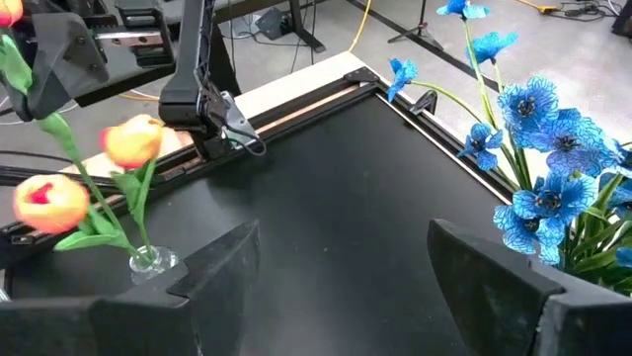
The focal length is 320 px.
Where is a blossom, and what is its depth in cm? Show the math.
Pixel: (130, 139)
Opposite edges: (126, 122), (143, 163)
Apparent size = √((143 − 126)² + (163 − 122)²) = 44 px
Actual size ≈ 3.3 cm
Distance from the camera = focal length × actual size / apparent size = 320 × 3.3 / 44 = 24.0 cm
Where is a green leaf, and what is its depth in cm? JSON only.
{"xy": [128, 183], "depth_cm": 25.8}
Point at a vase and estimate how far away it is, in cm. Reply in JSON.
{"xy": [145, 270], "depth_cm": 39.3}
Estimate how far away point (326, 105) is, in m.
0.670
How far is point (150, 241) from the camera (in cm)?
51.7
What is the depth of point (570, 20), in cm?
242.3
